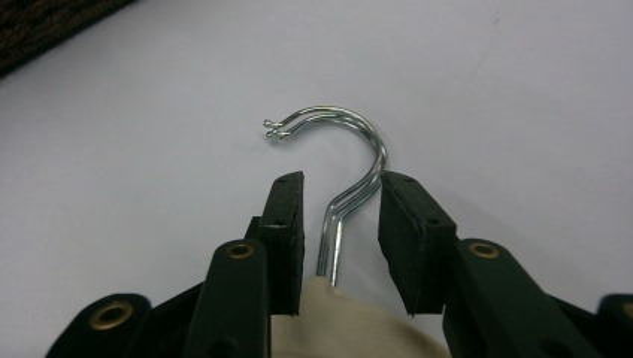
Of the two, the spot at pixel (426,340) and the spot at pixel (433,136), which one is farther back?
the spot at pixel (433,136)
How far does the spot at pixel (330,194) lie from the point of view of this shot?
approximately 13.4 cm
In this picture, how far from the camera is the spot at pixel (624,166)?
approximately 12.8 cm
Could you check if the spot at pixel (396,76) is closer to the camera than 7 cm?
no
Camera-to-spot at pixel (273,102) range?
approximately 16.2 cm
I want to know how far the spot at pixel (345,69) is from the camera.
approximately 16.9 cm
